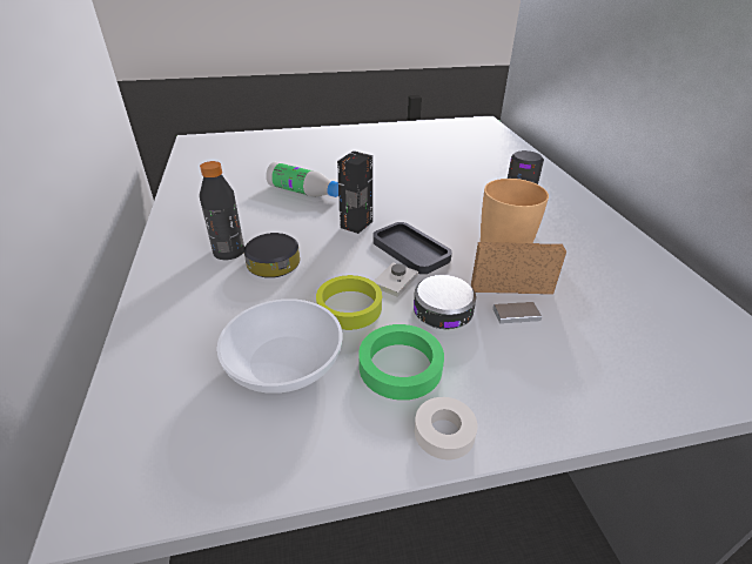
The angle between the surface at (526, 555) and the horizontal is 0 degrees.
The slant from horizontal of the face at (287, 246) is 1 degree.
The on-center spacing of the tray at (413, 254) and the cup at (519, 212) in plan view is 15 centimetres.
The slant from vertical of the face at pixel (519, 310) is 89 degrees.
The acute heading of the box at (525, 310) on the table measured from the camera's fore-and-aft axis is 83 degrees.
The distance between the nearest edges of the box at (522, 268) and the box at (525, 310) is 3 centimetres.
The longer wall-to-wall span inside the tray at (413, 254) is 12 centimetres.
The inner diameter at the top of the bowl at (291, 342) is 14 centimetres.
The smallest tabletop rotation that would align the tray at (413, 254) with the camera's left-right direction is 51 degrees.
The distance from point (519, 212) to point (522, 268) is 8 centimetres.
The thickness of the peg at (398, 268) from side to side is 2 centimetres.
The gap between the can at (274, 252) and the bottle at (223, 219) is 2 centimetres.
